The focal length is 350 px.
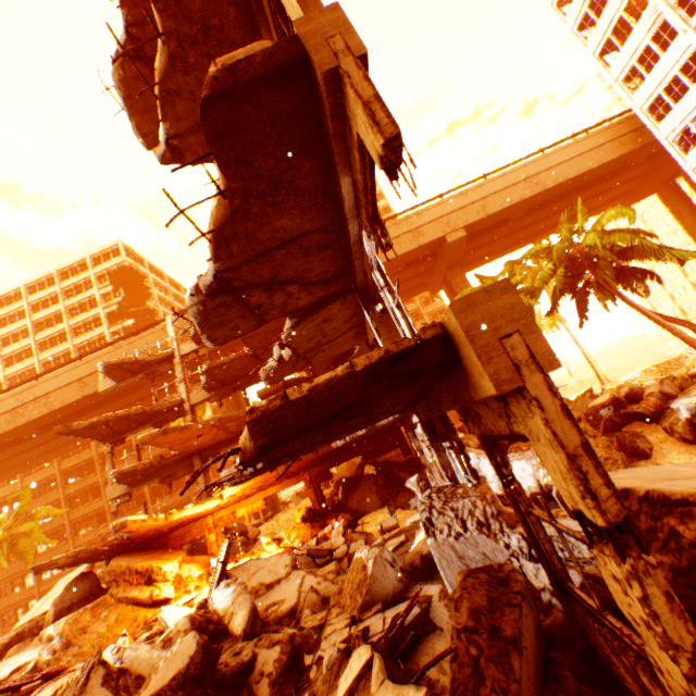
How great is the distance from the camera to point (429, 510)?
5.26m

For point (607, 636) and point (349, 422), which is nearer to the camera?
point (607, 636)

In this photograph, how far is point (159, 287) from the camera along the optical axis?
5519 cm

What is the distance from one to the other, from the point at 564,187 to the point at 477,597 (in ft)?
116

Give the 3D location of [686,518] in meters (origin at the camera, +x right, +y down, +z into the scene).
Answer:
(2.71, 1.36, 2.78)

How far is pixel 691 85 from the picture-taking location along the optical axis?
22.3 m

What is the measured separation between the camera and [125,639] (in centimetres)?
819

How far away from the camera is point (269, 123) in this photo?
353 centimetres

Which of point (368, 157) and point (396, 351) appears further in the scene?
point (368, 157)

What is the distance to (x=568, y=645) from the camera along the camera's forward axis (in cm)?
343

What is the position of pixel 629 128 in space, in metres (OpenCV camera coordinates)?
(23.11, -18.01, 28.61)

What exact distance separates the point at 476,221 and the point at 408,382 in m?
29.8

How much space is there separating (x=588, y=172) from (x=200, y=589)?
1509 inches

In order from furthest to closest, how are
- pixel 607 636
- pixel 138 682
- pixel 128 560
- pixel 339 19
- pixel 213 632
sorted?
pixel 128 560, pixel 213 632, pixel 138 682, pixel 339 19, pixel 607 636

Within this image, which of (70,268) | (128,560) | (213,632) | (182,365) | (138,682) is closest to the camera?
(138,682)

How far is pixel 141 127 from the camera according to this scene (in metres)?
8.77

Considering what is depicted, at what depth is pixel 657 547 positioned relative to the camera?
2.89 metres

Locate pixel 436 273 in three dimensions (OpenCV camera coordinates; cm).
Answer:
(875, -736, 3438)

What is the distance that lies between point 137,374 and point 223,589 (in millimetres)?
17165

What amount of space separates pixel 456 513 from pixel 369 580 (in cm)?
214

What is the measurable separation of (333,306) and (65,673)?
12.3 metres

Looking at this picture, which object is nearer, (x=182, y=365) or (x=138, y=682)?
(x=138, y=682)

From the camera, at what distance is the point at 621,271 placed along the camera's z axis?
21.6 meters
